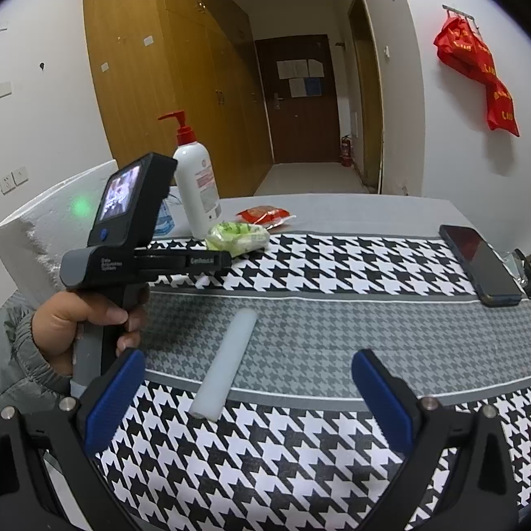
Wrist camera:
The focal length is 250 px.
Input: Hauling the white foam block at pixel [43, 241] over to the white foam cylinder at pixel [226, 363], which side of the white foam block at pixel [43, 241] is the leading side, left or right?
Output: right
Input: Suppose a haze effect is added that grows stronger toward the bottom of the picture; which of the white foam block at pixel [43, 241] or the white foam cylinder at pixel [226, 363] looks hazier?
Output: the white foam cylinder
